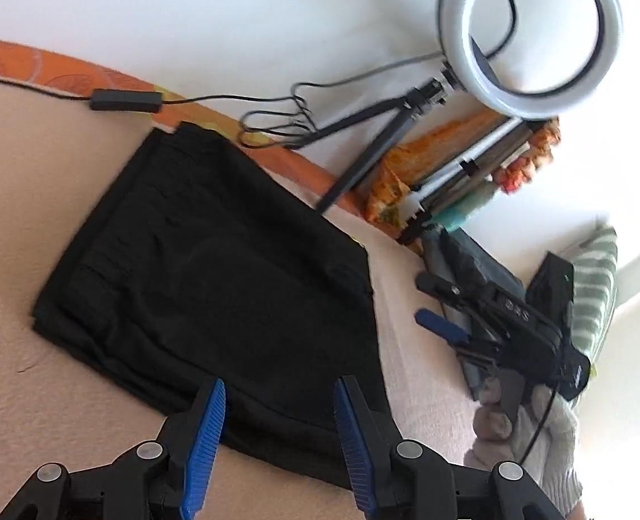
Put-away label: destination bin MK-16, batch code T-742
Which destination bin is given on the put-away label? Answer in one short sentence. The destination bin is MK-16.
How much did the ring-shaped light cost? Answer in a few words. Can't tell from the photo.
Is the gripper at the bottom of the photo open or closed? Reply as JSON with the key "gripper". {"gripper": "open"}
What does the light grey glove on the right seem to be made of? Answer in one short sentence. The glove seems to be made of knitted fabric.
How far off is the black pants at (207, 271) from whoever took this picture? ~8.7 inches
